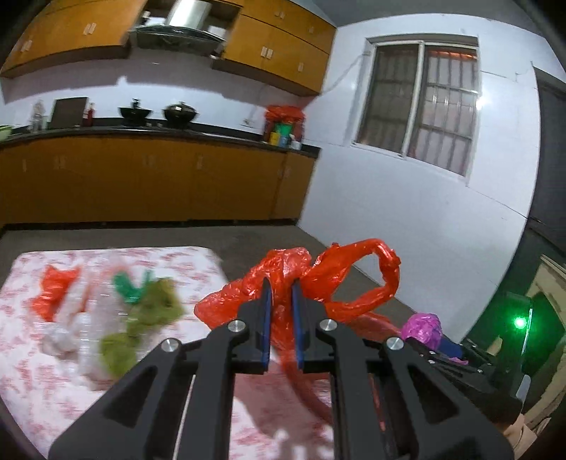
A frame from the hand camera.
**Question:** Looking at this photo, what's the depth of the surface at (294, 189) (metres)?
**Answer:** 2.099 metres

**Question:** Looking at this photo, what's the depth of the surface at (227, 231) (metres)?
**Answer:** 1.814 metres

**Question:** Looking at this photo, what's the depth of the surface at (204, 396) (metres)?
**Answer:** 0.045 metres

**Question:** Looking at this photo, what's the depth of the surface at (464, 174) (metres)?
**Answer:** 1.117 metres

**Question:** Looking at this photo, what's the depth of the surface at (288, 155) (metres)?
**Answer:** 1.895 metres

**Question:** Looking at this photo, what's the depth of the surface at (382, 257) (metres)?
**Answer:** 0.119 metres

